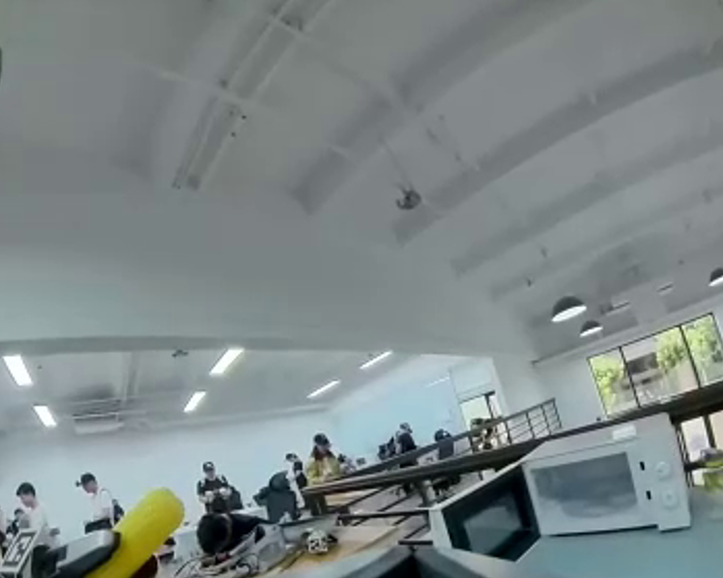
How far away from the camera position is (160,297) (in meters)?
1.967

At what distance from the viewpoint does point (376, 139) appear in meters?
2.753

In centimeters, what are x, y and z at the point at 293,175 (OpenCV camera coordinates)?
(-64.2, -107.2, 304.8)

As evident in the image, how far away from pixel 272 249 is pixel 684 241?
23.588 feet

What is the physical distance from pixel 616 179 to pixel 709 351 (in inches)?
175.23

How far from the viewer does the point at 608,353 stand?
527.7 cm

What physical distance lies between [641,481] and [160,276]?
259.9 cm

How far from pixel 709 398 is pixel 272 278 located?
9.066ft

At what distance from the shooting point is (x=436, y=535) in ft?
1.625

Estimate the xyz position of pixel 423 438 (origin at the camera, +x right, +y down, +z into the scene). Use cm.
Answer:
(104.8, 257.7, 495.4)

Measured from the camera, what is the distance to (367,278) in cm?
355.4

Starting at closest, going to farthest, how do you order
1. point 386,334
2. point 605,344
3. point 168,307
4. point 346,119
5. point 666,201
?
point 168,307, point 346,119, point 386,334, point 666,201, point 605,344

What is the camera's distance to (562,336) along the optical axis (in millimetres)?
5972

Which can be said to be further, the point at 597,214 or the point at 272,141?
the point at 597,214

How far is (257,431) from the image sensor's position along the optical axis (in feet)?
19.166

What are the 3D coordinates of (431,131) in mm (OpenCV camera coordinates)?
(600, -1492, 2905)

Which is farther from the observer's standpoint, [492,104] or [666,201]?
[666,201]

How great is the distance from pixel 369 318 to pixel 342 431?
3.530 meters

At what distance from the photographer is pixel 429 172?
137.33 inches

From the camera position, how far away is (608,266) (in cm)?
518.1

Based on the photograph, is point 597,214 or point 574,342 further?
point 574,342

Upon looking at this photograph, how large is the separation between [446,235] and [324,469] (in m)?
3.531

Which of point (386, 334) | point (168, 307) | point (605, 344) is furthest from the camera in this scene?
point (605, 344)
